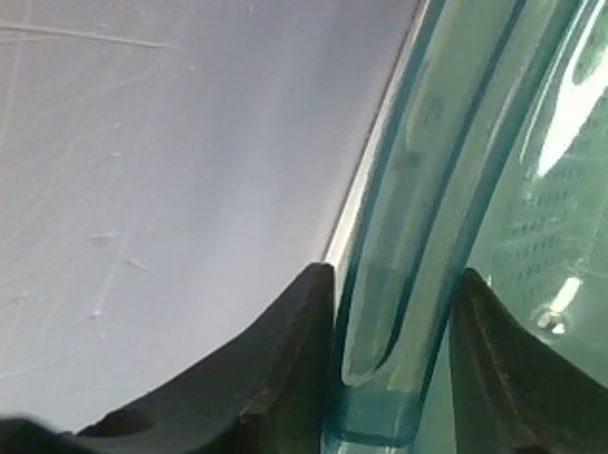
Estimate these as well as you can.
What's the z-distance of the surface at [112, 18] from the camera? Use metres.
0.239
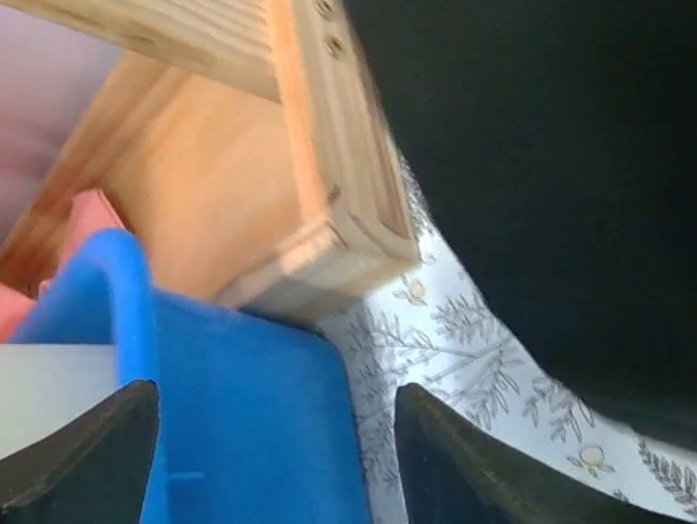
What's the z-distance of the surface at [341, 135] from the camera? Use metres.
0.278
